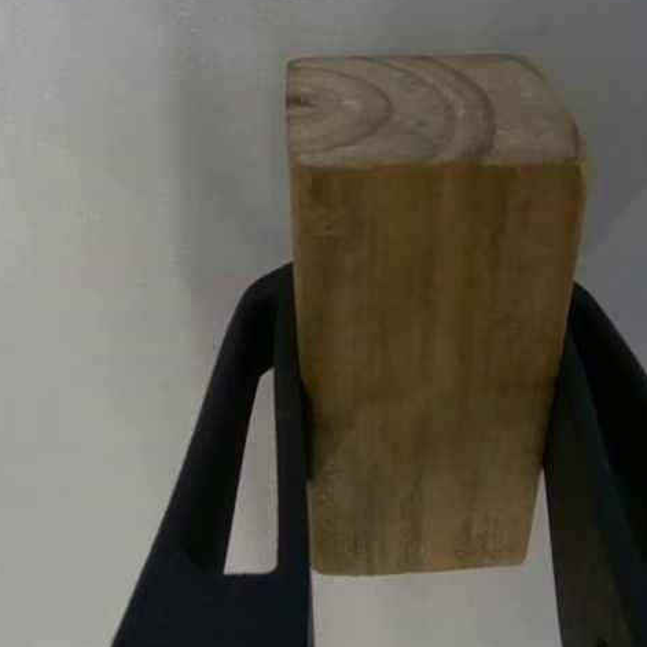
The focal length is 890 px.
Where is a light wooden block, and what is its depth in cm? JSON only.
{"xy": [427, 377], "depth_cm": 9.6}
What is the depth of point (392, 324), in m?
0.093
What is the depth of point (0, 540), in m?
0.165
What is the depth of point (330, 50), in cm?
11.2
